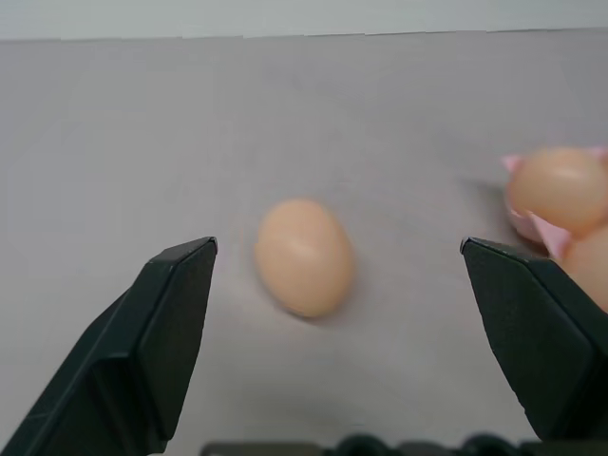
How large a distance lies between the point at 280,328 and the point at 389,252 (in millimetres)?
64

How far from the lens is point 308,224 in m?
0.144

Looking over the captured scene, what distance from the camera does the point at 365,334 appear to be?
157mm

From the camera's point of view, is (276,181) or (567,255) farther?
(276,181)

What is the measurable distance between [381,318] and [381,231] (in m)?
0.046

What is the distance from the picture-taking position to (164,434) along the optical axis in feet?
0.225

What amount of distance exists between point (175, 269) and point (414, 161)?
6.90 inches

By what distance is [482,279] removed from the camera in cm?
9.3

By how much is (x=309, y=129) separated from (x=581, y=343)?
0.614ft

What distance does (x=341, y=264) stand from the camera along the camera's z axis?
142 mm

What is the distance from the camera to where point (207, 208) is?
0.186 meters

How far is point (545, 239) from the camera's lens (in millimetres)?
161

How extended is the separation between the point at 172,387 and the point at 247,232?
114 mm

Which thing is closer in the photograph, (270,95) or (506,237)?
(506,237)

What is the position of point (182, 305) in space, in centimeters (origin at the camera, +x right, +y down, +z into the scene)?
(-2.4, 1.5, 7.6)

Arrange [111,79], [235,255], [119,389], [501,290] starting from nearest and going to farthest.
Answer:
[119,389] → [501,290] → [235,255] → [111,79]

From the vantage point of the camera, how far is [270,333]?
15.3cm

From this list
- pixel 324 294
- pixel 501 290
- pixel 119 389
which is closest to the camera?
pixel 119 389

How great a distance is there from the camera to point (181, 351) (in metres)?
0.075

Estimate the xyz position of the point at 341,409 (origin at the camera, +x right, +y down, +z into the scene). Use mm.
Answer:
(14, 65, 135)

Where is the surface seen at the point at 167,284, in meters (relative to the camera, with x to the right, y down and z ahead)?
(-0.026, 0.010, 0.070)

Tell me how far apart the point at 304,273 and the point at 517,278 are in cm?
7.7

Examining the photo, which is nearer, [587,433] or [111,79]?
[587,433]
